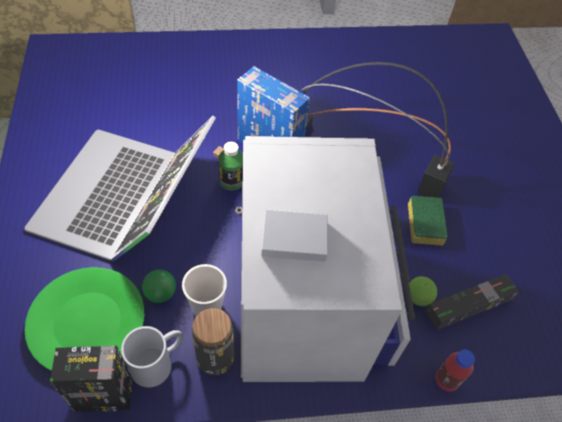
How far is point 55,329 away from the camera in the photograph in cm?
111.9

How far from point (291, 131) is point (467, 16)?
5.964 feet

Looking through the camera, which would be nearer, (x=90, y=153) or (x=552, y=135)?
(x=90, y=153)

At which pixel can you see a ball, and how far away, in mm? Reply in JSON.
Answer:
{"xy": [159, 285], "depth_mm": 1123}

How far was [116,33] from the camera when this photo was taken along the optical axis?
5.435ft

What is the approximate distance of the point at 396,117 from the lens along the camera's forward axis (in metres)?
1.521

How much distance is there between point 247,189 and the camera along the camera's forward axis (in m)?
0.958

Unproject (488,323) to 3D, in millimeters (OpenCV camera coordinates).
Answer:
(430, 233, 1189)

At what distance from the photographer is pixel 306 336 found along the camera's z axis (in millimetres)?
916

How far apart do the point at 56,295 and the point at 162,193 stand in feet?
0.982

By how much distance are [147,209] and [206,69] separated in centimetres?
56.0

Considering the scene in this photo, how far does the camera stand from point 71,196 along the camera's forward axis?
4.256 feet

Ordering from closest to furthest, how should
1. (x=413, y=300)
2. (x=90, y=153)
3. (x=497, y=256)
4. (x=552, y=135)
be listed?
(x=413, y=300)
(x=497, y=256)
(x=90, y=153)
(x=552, y=135)

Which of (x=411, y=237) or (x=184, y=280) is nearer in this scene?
(x=184, y=280)

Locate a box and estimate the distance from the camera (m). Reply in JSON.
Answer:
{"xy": [295, 235], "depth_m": 0.885}

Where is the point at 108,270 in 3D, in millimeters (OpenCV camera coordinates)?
(-360, 124, 1181)

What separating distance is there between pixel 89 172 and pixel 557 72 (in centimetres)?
220.7

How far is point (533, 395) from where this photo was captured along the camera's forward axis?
1118 millimetres

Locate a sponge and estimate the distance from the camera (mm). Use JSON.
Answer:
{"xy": [427, 220], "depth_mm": 1291}

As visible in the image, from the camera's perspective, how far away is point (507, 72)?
65.07 inches
